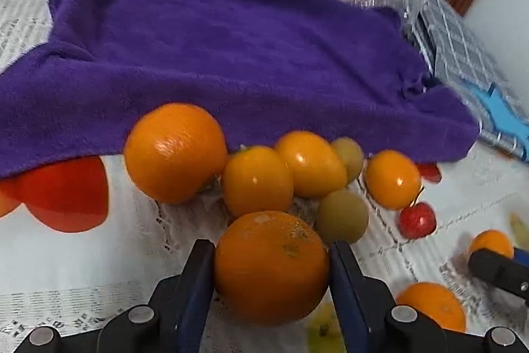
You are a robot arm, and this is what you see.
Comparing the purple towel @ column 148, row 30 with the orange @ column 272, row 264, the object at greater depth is the purple towel.
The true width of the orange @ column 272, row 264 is 37 mm.
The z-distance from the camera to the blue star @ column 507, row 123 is 380 mm.
